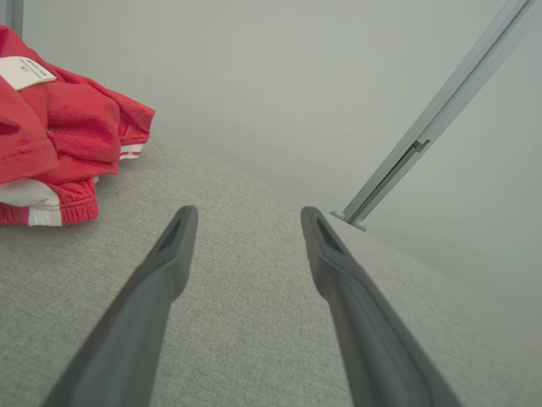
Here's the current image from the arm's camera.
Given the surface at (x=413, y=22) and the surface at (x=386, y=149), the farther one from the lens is the surface at (x=386, y=149).
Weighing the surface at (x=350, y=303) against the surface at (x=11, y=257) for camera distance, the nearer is the surface at (x=350, y=303).
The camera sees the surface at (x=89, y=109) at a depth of 8.3 inches.
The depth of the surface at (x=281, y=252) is 12.0 inches.
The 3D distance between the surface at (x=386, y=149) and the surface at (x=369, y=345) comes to 26.1 inches.
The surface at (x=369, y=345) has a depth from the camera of 2.5 inches.
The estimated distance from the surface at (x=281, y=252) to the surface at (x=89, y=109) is 8.9 inches.
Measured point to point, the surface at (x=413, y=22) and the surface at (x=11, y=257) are 27.1 inches apart.
